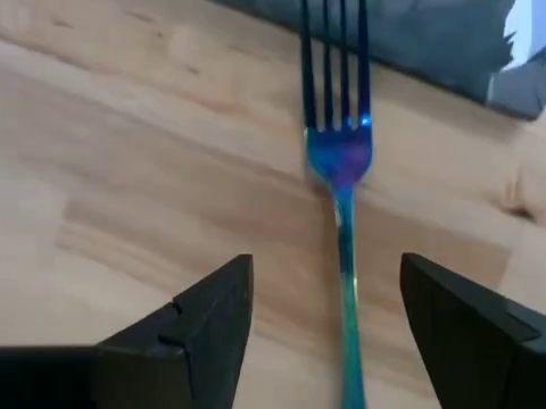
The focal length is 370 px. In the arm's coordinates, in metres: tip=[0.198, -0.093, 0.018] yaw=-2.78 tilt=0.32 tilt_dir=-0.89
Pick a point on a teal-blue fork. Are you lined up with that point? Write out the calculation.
Teal-blue fork: at (341, 170)
Where the gripper would land: (335, 248)
Gap right in the picture ≈ 0.001 m
Gap up in the picture ≈ 0.029 m
Picture right, in the arm's axes = (cos(yaw), sin(yaw)) = (cos(-2.78), sin(-2.78)) = (-0.935, -0.354)
Picture up, in the arm's axes = (-sin(yaw), cos(yaw)) = (0.354, -0.935)
Move = gap right × picture right + gap up × picture up = 0.001 × (-0.935, -0.354) + 0.029 × (0.354, -0.935) = (0.009, -0.027) m
Target = tip + move = (0.198, -0.093) + (0.009, -0.027) = (0.207, -0.120) m
Length of the move = √(0.009² + (-0.027)²) = 0.028 m
Lined up (within 0.02 m)? 0.028 ≥ 0.02, so no
